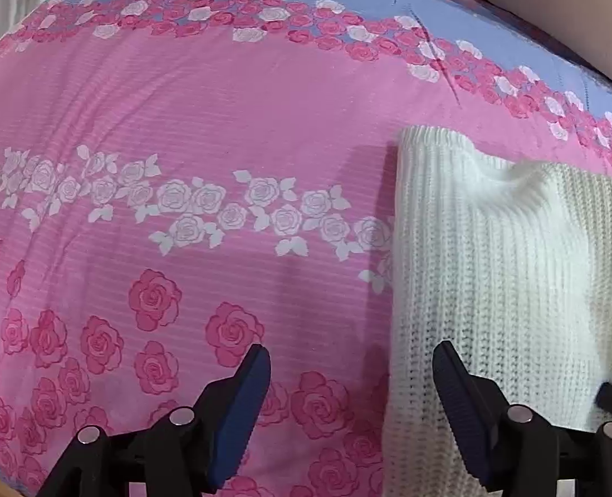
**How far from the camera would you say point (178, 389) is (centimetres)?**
approx. 18.7 centimetres

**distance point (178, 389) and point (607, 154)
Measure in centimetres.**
approx. 57.6 centimetres

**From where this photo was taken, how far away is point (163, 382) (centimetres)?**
approx. 18.7 centimetres

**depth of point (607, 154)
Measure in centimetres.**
approx. 33.7 centimetres

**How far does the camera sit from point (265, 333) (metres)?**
approx. 0.207 metres

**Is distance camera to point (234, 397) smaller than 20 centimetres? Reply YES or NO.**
YES

